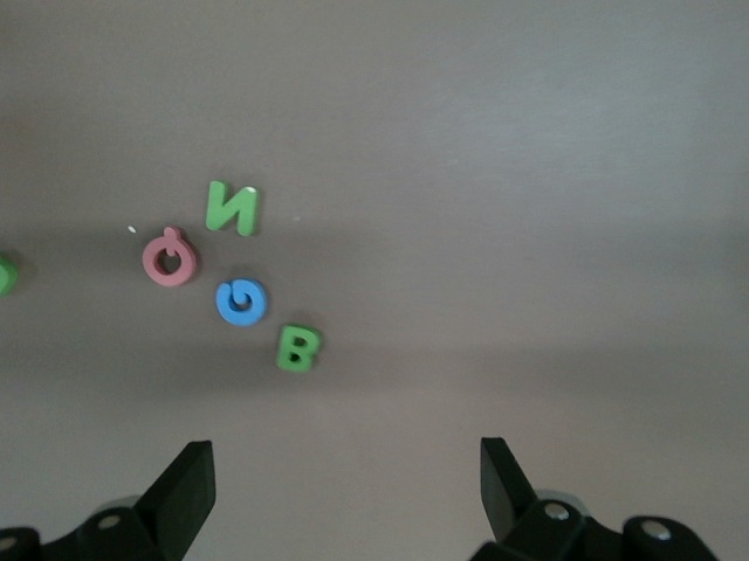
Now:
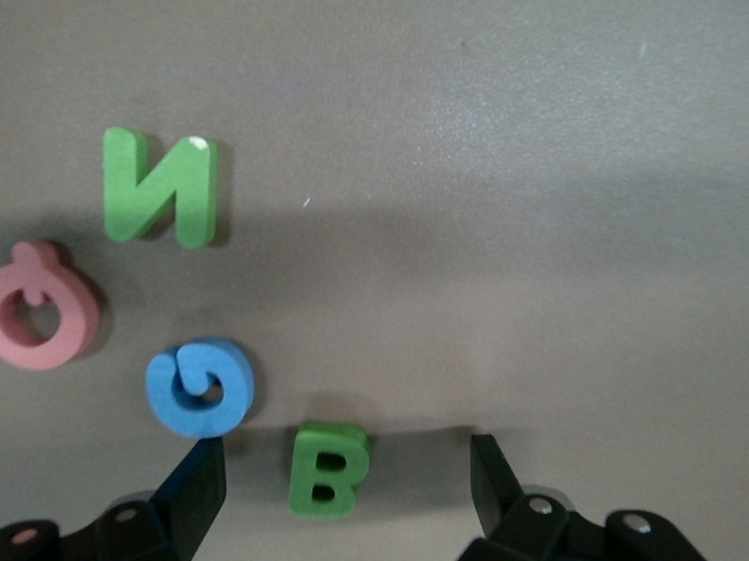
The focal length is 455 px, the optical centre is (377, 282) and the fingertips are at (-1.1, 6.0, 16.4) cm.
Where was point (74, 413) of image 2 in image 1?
[179, 309]
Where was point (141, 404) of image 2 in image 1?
[212, 306]
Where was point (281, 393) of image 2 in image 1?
[279, 308]
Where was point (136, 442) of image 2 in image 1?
[207, 326]
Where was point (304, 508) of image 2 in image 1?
[285, 364]
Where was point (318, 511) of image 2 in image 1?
[292, 366]
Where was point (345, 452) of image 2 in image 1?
[307, 338]
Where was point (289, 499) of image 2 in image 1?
[278, 358]
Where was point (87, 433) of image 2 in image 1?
[185, 317]
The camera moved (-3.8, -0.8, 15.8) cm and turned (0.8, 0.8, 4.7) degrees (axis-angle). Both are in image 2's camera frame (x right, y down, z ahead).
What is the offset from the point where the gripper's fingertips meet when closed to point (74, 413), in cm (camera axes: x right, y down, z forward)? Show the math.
Match in image 1: (179, 309)
Lens distortion: small
Corrected for the turn = (179, 309) rotated by (-0.8, -0.8, -4.7) degrees = (174, 332)
Disparity in x = 174 - 74 = 100 px
Pixels from centre = 174 - 377 = -203 px
Depth = (focal length · move right - pixels from centre · move ahead) / disparity = (455 · (-3.8) - (-203) · 15.8) / 100 = (-1729 - (-3207.4)) / 100 = 1478.4 / 100 = 14.8 cm
Right of the camera = (x - centre x) · depth / focal length = (74 - 377) · 14.8 / 455 = -9.9 cm
Down from the camera = (y - centre y) · depth / focal length = (413 - 282) · 14.8 / 455 = 4.3 cm
From the fingertips = (right, down, depth) - fingertips = (-9.9, 4.3, 14.8) - (-1.1, 6.0, 16.4) = (-8.8, -1.7, -1.6) cm
If I closed now, would that point be between the fingertips? no
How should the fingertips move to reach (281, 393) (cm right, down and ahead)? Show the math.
Match in image 1: (279, 308)
Lens distortion: small
Corrected for the turn = (279, 308) rotated by (-0.8, -0.8, -4.7) degrees = (275, 323)
Disparity in y = 323 - 393 = -70 px
Pixels from centre = 323 - 282 = 41 px
Depth = (focal length · move down - pixels from centre · move ahead) / disparity = (455 · (-0.8) - 41 · 15.8) / (-70) = (-364 - 647.8) / (-70) = -1011.8 / (-70) = 14.5 cm
Right of the camera = (x - centre x) · depth / focal length = (281 - 377) · 14.5 / 455 = -3.1 cm
Down from the camera = (y - centre y) · depth / focal length = (393 - 282) · 14.5 / 455 = 3.5 cm
From the fingertips = (right, down, depth) - fingertips = (-3.1, 3.5, 14.5) - (-1.1, 6.0, 16.4) = (-2.0, -2.5, -1.9) cm
If I closed now, would that point be between the fingertips? no
